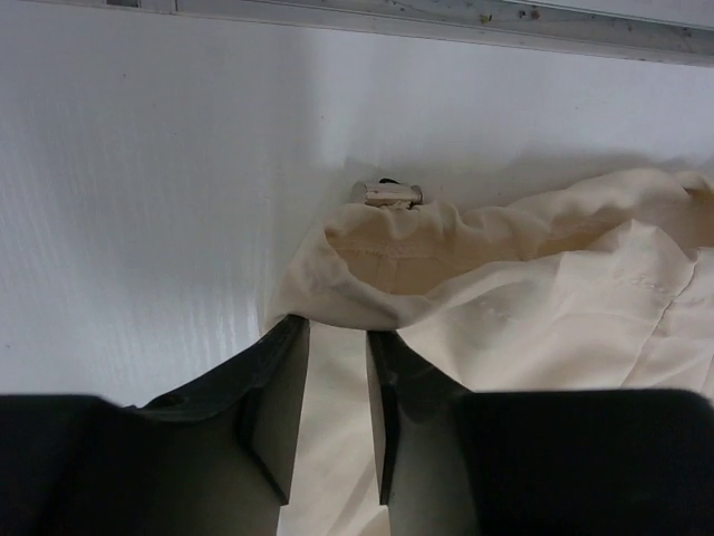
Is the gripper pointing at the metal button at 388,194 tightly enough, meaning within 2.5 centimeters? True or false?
false

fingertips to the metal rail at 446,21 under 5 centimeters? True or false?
false

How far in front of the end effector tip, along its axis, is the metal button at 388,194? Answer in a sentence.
The axial distance from the jaws to the metal button at 388,194 is 2.8 centimeters.

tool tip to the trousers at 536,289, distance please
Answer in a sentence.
The gap between the jaw tips and the trousers at 536,289 is about 6.8 centimeters.

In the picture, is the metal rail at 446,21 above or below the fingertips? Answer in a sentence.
In the picture, the metal rail at 446,21 is above the fingertips.

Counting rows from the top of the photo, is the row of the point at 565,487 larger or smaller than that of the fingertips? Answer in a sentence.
The row number is larger for the point at 565,487.

